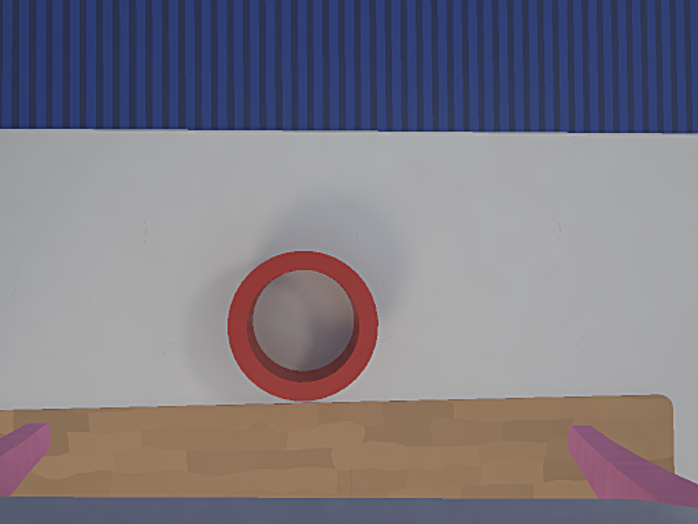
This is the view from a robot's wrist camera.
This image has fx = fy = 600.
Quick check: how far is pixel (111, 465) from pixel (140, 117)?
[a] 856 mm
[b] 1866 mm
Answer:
[a] 856 mm
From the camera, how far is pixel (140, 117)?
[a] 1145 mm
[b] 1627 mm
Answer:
[a] 1145 mm
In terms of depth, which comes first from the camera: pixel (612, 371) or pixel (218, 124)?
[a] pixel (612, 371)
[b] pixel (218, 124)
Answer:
[a] pixel (612, 371)
